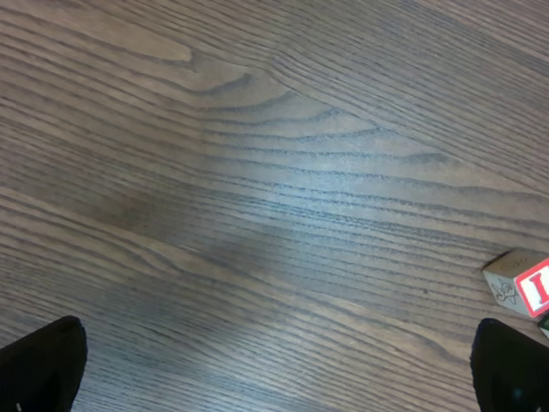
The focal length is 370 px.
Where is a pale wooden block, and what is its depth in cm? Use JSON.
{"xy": [522, 275], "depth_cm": 23.5}
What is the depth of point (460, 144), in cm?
26.1
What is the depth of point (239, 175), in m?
0.24
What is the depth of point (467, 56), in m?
0.26
